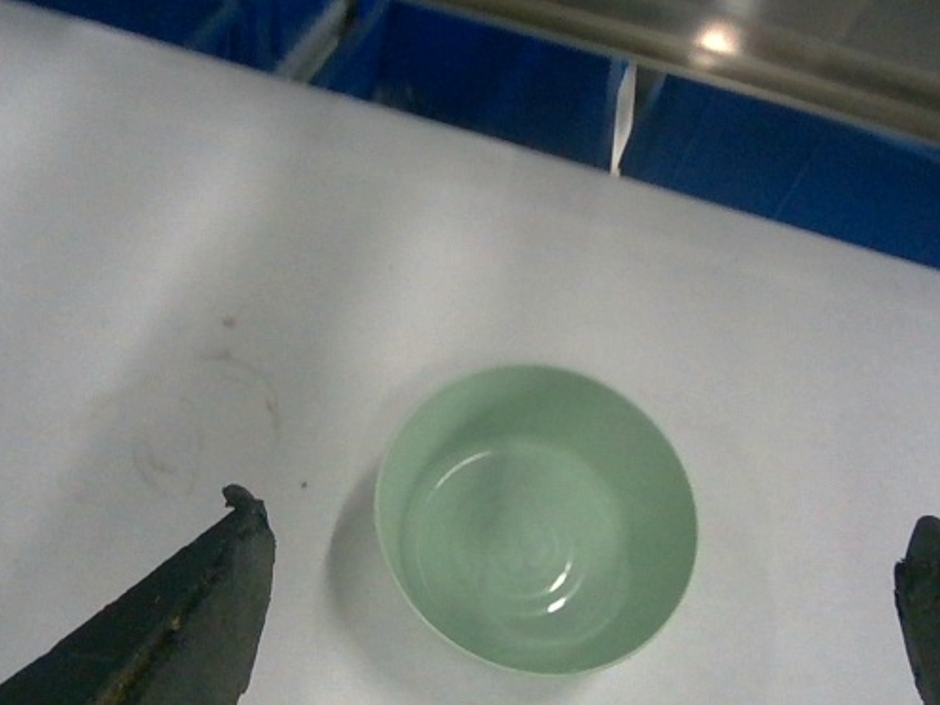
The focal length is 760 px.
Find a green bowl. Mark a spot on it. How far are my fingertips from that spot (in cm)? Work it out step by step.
Where the fingertips would meet: at (591, 531), depth ≈ 10.1 cm
Green bowl: at (535, 516), depth ≈ 31.8 cm
Ahead = object depth - fingertip depth = 31.8 - 10.1 = 21.7 cm
Right of the fingertips ≈ -0.4 cm
Down from the fingertips ≈ 4.3 cm
Straight-line distance = √(ahead² + right² + down²) = √(21.7² + (-0.4)² + 4.3²) = 22.1 cm
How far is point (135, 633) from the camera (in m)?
0.073
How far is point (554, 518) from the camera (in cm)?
31.9
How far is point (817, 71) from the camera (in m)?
0.373
